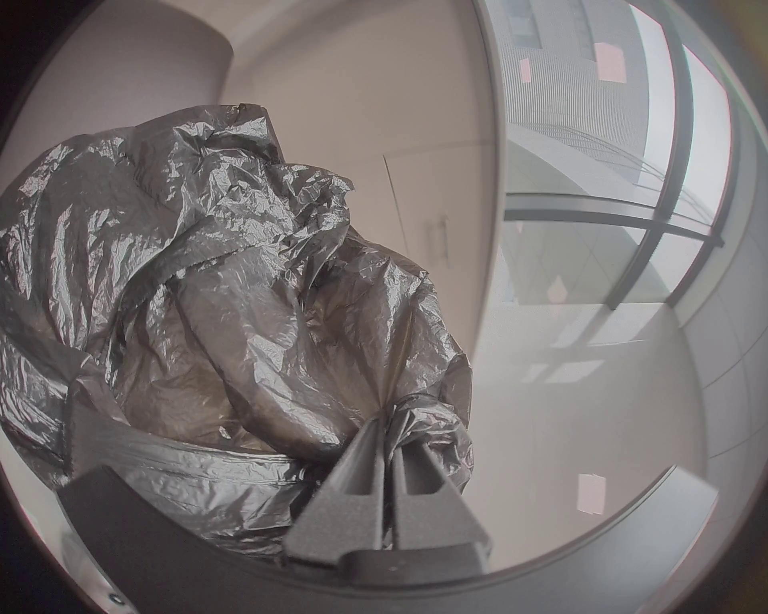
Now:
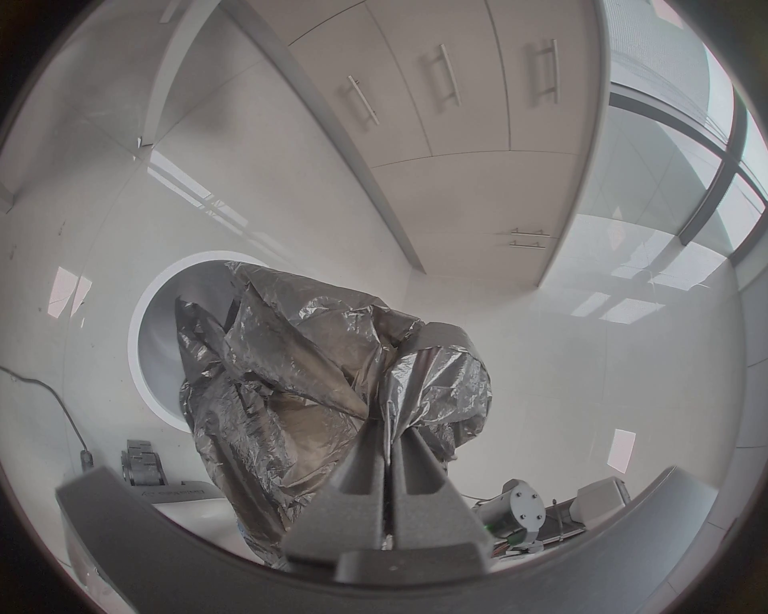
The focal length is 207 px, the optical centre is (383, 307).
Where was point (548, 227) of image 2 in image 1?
[462, 340]
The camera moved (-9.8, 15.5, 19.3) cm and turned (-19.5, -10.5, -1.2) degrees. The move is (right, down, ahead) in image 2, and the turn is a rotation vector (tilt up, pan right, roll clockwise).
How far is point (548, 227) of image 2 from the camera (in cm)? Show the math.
Same point in image 1: (462, 340)
Lens distortion: too large to triangulate
Depth by eye ≈ 60.0 cm
